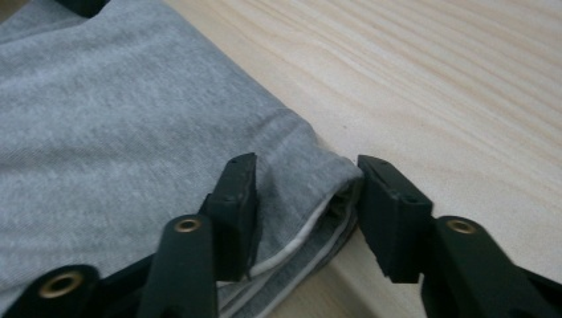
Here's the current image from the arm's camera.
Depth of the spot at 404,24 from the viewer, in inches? Approximately 6 inches.
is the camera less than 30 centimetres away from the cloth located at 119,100 Yes
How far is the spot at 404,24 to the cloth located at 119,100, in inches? The distance is about 6 inches.
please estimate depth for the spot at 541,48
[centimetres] Approximately 13 centimetres.
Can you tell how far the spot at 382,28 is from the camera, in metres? 0.15 metres or so.
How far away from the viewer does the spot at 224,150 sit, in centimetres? That's 11 centimetres.
